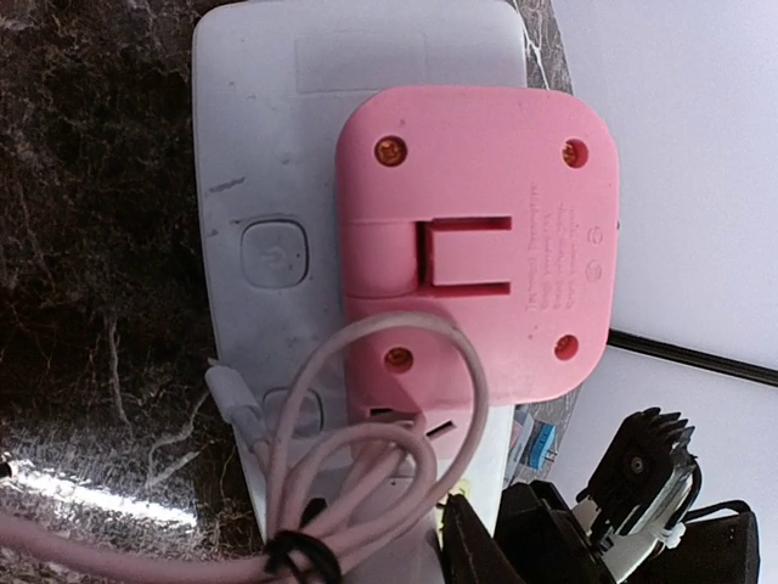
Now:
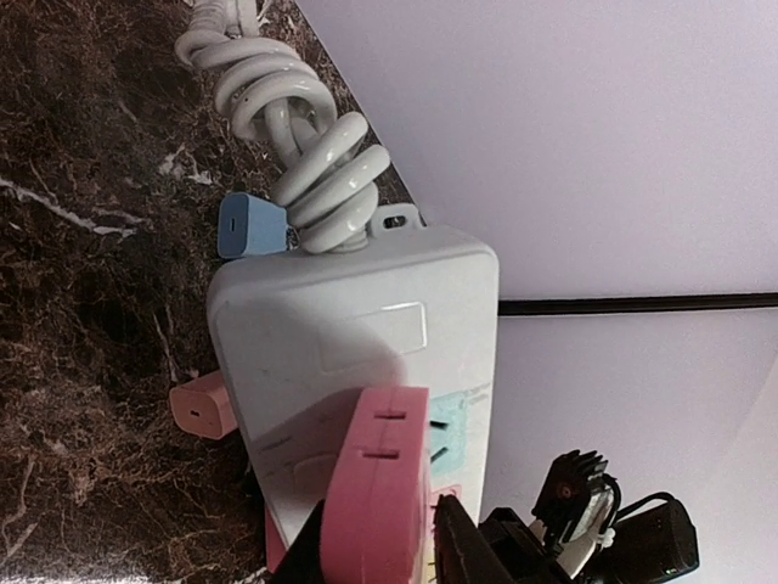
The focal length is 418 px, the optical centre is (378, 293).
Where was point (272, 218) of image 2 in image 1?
hidden
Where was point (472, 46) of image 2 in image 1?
[695, 69]
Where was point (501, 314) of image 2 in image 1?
hidden
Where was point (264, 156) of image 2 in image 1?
hidden
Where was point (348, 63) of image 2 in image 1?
[572, 52]
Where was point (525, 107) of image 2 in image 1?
[725, 144]
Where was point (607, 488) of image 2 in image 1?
moved
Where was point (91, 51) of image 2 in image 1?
out of view
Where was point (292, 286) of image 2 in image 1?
moved
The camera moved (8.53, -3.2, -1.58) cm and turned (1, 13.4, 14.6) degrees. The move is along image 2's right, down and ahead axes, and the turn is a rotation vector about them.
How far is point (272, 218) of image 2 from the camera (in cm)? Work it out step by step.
Match in image 1: hidden, so can't triangulate
Estimated depth ~ 27.2 cm
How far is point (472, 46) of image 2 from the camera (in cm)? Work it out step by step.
Match in image 1: (695, 69)
Lens distortion: too large to triangulate
Estimated depth ~ 39.2 cm
